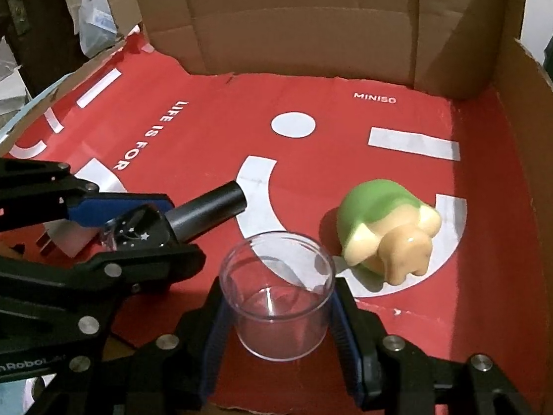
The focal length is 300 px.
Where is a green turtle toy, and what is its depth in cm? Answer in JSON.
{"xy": [386, 231], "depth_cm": 11.1}
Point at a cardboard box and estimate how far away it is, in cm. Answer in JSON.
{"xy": [422, 11], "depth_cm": 17.3}
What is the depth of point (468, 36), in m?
0.171
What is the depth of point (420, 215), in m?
0.113
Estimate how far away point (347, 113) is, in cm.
21.8
